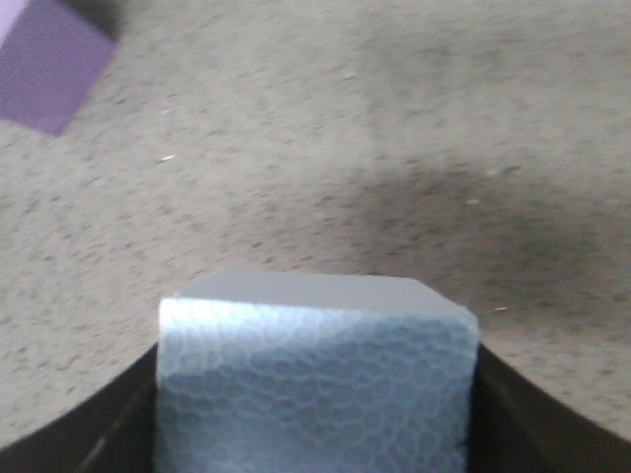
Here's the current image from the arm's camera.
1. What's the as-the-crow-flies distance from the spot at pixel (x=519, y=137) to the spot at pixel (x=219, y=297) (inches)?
7.2 inches
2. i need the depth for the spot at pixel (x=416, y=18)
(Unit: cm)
23.8 centimeters
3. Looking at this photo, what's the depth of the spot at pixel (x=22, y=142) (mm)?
261 millimeters
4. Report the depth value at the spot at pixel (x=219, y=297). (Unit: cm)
9.5 centimeters
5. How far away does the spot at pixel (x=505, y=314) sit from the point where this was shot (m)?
0.224 meters
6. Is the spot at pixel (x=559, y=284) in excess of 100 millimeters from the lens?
Yes
